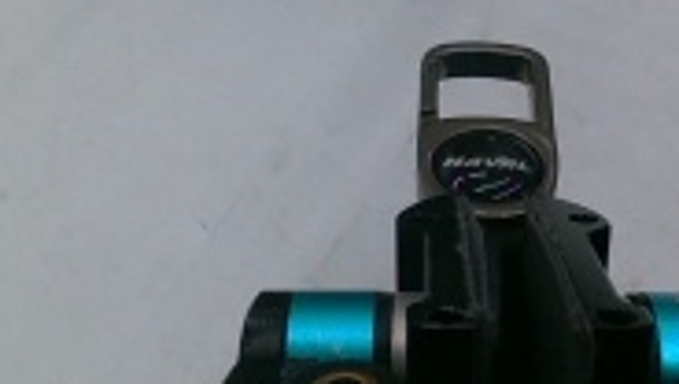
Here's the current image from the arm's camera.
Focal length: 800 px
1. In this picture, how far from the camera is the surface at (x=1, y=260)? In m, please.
0.261 metres
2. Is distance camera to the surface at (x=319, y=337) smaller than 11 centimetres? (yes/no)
yes
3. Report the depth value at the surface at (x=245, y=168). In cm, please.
25.4 centimetres
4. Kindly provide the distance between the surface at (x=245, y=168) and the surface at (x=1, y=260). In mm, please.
82 millimetres
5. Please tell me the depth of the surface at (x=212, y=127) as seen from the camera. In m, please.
0.262 metres
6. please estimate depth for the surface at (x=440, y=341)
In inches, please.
2.8 inches
